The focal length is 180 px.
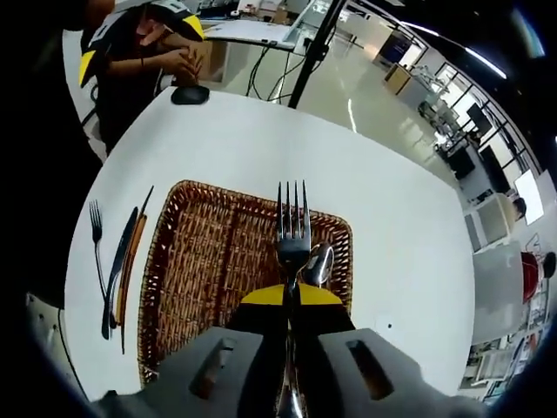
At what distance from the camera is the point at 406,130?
2745mm

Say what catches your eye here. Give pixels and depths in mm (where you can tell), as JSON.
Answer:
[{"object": "brown wicker tray", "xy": [174, 261], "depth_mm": 203}, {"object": "spoon", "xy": [318, 264], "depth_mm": 234}, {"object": "silver fork", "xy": [292, 228]}]

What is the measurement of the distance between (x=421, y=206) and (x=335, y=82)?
3.153m

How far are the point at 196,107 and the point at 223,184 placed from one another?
0.225 meters

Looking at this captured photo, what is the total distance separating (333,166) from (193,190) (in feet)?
0.901

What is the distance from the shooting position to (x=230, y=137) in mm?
330

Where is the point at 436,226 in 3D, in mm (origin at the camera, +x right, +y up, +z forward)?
(440, -70, 417)

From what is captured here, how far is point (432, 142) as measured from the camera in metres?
3.137

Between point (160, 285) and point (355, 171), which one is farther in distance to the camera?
point (355, 171)

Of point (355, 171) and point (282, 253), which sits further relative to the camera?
point (355, 171)

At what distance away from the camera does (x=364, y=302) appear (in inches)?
10.24

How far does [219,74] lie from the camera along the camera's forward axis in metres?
1.467

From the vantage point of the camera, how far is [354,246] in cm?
30.4

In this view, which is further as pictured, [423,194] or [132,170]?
[423,194]

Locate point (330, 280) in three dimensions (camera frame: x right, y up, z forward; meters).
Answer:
(0.061, -0.115, 0.253)

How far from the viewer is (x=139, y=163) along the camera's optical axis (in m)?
0.247

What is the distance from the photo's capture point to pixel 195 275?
206 mm

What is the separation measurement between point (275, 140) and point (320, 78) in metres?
3.019
